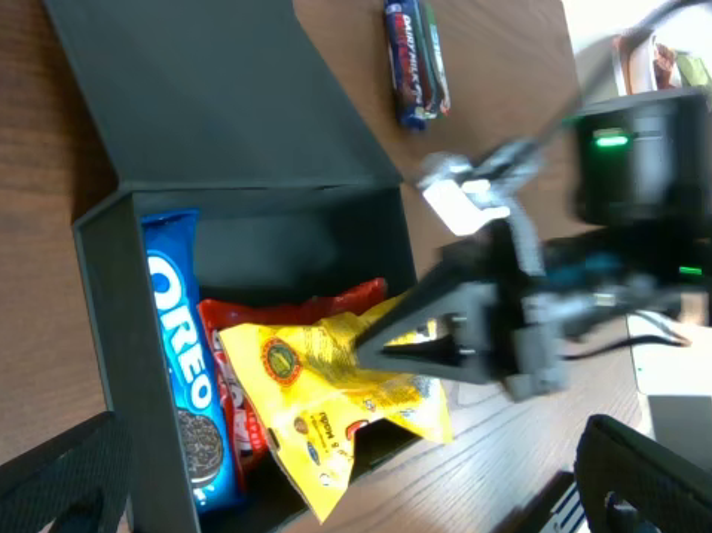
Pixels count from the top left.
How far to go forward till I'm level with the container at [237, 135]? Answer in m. about 0.209 metres
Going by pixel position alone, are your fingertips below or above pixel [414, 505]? above
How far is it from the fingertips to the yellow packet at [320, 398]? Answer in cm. about 19.4 centimetres
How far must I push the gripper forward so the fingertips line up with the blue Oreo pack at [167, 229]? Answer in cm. about 18.2 centimetres
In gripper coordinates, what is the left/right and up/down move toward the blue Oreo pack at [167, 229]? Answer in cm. left 10.3 centimetres, then down 2.7 centimetres
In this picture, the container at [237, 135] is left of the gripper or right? left
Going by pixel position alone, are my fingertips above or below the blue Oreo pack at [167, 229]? below
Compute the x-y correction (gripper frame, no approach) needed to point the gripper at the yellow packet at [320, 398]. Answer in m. left 0.018 metres, then down 0.122 metres
